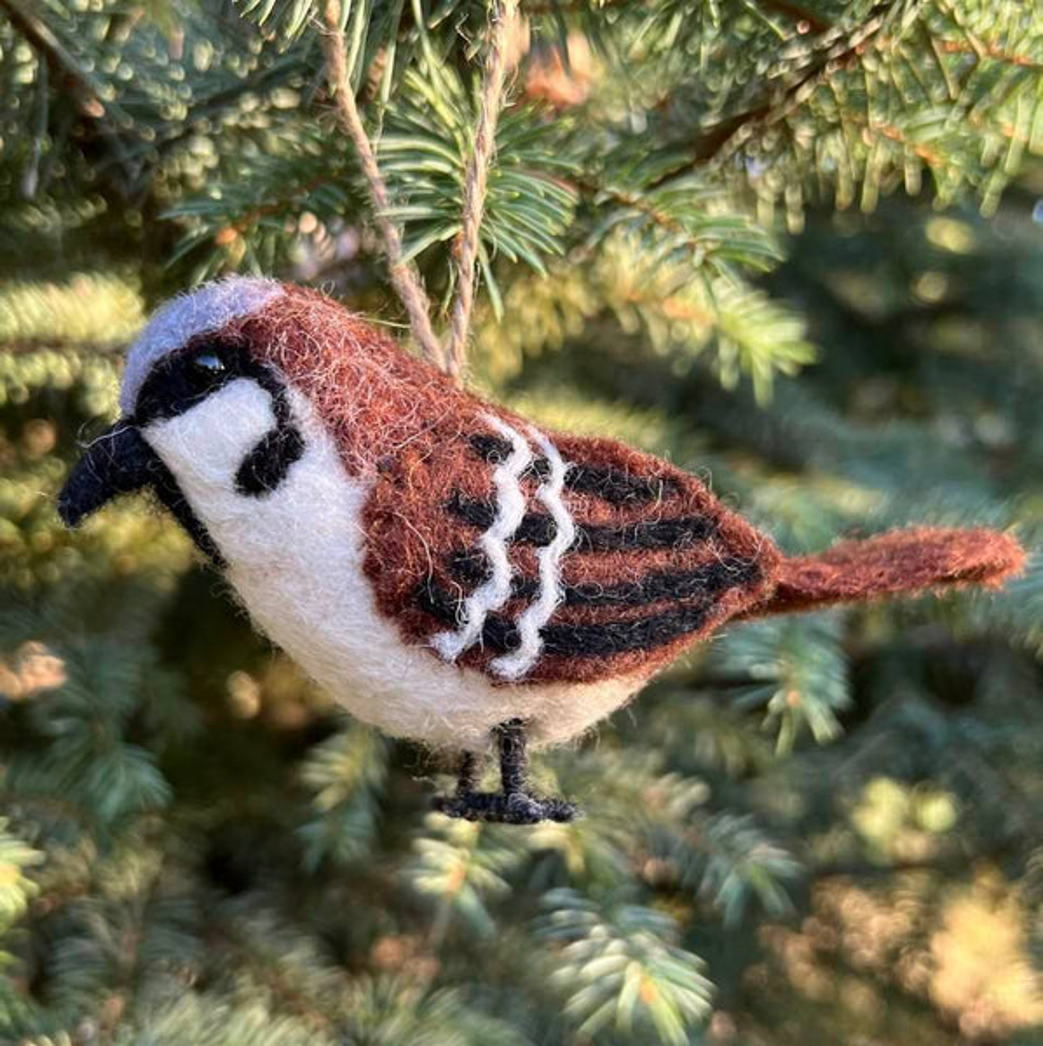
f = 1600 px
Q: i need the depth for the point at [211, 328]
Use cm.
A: ~19.3 centimetres
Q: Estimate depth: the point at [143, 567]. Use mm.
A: ~284 millimetres
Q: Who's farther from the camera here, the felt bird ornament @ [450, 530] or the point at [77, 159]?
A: the point at [77, 159]
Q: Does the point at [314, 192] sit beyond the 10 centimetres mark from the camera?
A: yep
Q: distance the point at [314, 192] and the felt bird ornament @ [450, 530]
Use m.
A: ~0.062 metres
